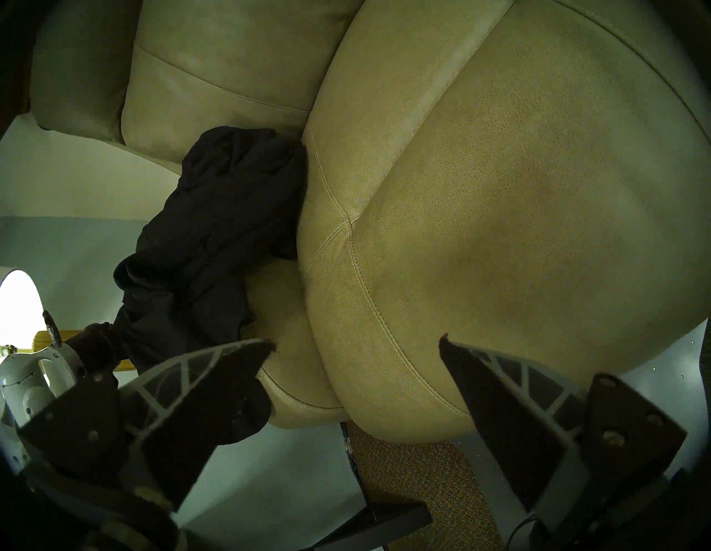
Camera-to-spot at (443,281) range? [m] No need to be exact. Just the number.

0.21

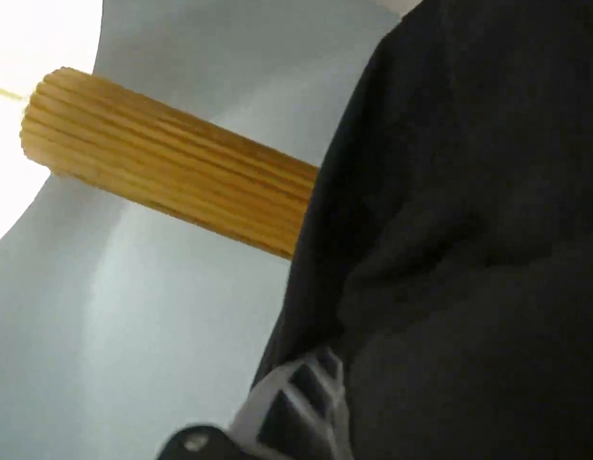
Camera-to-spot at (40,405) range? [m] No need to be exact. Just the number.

0.75

